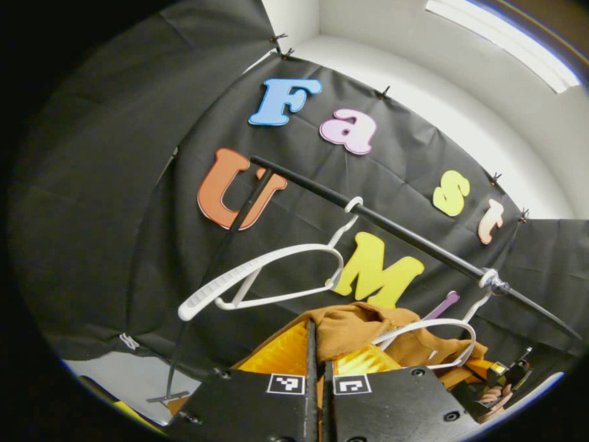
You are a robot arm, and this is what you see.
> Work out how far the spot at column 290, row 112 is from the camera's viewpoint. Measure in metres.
0.752 m
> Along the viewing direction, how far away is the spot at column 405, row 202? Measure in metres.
0.713 m
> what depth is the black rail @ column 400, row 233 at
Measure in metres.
0.248 m
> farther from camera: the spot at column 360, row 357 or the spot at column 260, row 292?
The spot at column 260, row 292
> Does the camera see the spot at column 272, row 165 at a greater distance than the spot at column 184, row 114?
No
